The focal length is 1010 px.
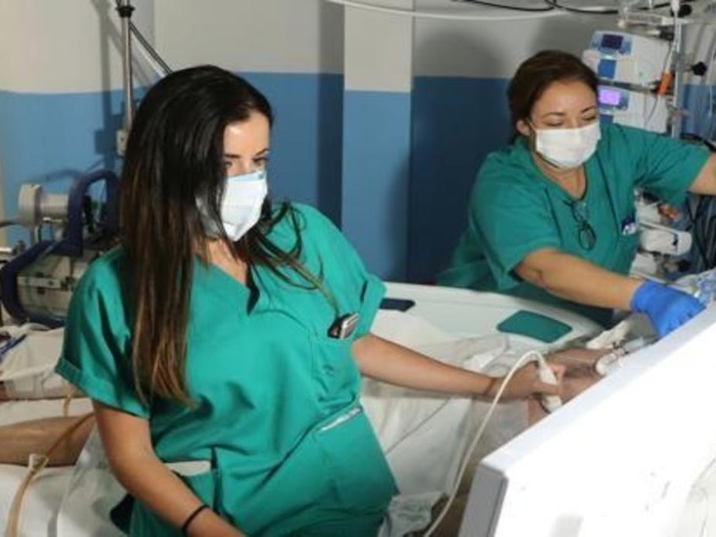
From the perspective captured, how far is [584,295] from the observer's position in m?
1.91

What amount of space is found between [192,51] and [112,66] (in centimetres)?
40

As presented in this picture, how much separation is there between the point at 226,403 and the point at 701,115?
6.88 ft

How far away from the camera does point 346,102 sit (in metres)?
3.34

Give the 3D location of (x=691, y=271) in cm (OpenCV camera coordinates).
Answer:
(92, 1, 280)

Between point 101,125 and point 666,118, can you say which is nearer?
point 666,118

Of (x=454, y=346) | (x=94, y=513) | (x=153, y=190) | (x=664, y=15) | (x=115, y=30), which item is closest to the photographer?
(x=153, y=190)

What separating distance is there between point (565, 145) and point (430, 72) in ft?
4.79

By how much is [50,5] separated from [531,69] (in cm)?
172

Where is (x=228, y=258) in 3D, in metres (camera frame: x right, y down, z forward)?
(-0.18, -0.01, 1.45)

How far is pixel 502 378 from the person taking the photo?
1659 mm

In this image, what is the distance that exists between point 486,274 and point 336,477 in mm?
904

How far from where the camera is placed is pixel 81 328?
1377 millimetres

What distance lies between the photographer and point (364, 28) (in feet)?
10.6

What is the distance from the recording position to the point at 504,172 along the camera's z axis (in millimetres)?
2119

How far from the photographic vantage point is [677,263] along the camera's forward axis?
104 inches

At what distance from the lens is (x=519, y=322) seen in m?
2.19

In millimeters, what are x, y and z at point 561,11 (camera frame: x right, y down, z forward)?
(569, -716, 2827)

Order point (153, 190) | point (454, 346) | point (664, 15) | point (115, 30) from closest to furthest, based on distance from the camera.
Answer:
point (153, 190) < point (454, 346) < point (664, 15) < point (115, 30)

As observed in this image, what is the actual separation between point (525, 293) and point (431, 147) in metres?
1.39

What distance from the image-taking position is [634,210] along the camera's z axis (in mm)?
2326

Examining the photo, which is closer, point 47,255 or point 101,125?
point 47,255
